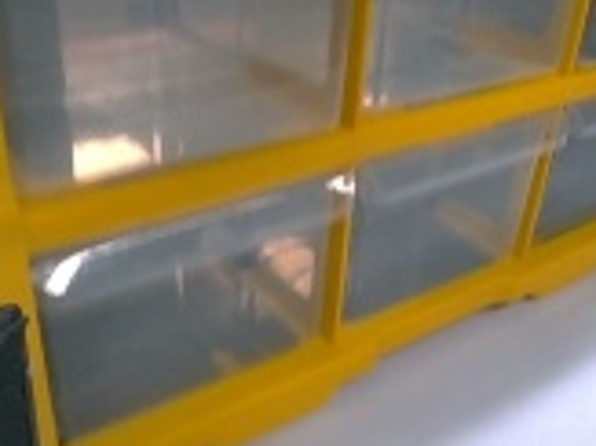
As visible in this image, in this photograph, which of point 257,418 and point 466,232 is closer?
point 257,418

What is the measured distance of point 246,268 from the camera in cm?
28.6

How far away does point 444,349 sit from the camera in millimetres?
367

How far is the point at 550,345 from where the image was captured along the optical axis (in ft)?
1.226

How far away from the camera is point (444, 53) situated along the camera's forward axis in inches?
11.77

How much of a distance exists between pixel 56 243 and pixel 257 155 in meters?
0.070

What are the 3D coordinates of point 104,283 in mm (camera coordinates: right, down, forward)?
(-56, 18, 234)

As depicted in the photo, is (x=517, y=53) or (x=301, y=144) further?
(x=517, y=53)

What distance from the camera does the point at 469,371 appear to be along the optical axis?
1.164 feet

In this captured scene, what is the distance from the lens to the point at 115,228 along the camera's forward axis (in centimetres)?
23.3

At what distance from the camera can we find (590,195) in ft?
1.392

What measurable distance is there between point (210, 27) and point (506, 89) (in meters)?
0.143

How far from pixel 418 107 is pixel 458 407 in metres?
0.130

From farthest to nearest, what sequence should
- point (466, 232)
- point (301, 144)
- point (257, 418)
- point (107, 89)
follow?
point (466, 232), point (257, 418), point (301, 144), point (107, 89)

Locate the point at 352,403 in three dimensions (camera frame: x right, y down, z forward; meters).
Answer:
(0.024, 0.077, 0.332)

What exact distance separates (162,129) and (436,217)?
14.8 cm

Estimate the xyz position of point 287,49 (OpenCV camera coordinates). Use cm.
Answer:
(-0.3, -5.3, 25.1)

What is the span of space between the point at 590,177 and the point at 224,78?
9.74 inches

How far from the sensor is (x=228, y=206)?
0.256m

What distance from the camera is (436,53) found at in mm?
296

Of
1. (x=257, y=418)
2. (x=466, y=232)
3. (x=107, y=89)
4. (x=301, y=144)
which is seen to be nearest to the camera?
(x=107, y=89)

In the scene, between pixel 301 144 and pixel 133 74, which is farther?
pixel 301 144

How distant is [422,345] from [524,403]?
0.181ft
